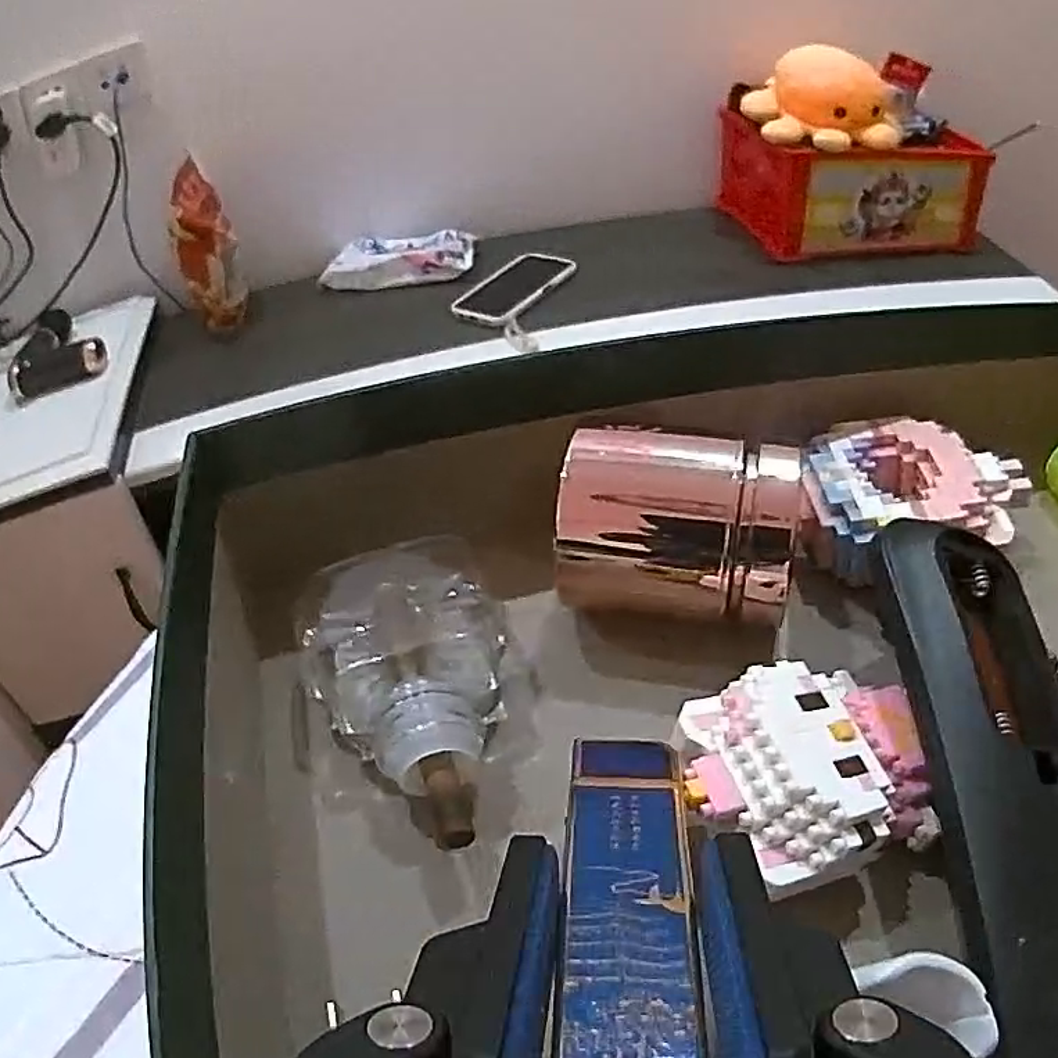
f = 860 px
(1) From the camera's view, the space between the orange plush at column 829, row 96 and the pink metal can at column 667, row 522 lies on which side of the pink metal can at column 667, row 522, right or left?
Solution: right
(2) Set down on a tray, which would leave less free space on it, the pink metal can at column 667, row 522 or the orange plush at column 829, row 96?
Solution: the orange plush
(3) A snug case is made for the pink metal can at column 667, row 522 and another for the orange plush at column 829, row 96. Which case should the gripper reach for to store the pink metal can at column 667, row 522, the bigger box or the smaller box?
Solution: the smaller box
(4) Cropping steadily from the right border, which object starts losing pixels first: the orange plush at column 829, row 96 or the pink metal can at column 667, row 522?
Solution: the orange plush
